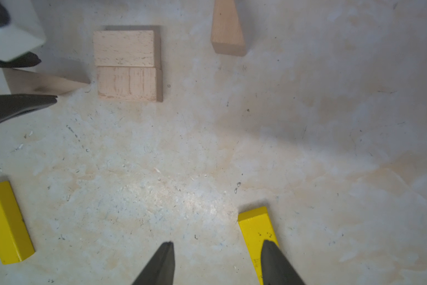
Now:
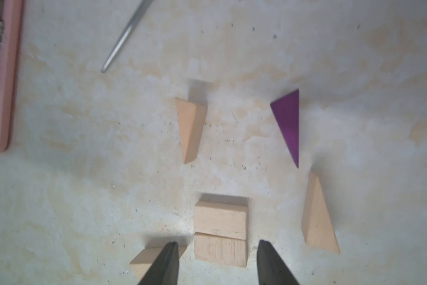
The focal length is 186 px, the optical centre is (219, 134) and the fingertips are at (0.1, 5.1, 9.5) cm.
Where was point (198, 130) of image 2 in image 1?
out of view
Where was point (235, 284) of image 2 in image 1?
[148, 135]
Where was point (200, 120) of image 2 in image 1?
out of view
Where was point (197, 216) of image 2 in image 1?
[97, 44]
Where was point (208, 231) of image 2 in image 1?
[111, 62]
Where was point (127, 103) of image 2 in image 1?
out of view
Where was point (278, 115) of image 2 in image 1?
out of view
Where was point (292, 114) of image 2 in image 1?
out of view
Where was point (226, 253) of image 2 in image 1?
[134, 85]
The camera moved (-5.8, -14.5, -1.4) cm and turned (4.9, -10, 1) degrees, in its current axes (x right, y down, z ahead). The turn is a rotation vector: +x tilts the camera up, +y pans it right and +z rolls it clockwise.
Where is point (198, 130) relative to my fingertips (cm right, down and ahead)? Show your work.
Match in image 1: out of view, so can't triangulate
Estimated depth ≈ 20.2 cm
Right of the camera = (x − centre x) × depth ÷ focal length = (198 − 219) × 20.2 ÷ 186 = -2.3 cm
Down from the camera = (y − centre y) × depth ÷ focal length = (130 − 134) × 20.2 ÷ 186 = -0.4 cm
Offset = (right, down, depth) − fingertips = (-2.3, -0.4, 20.2) − (0.1, 5.1, 9.5) = (-2.4, -5.5, 10.7) cm
If I closed now, would that point be between the fingertips? no
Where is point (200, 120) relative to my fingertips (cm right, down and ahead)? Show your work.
Match in image 1: out of view, so can't triangulate
Estimated depth ≈ 20.1 cm
Right of the camera = (x − centre x) × depth ÷ focal length = (200 − 219) × 20.1 ÷ 186 = -2.1 cm
Down from the camera = (y − centre y) × depth ÷ focal length = (120 − 134) × 20.1 ÷ 186 = -1.5 cm
Offset = (right, down, depth) − fingertips = (-2.1, -1.5, 20.1) − (0.1, 5.1, 9.5) = (-2.2, -6.6, 10.6) cm
If I closed now, would that point be between the fingertips? no
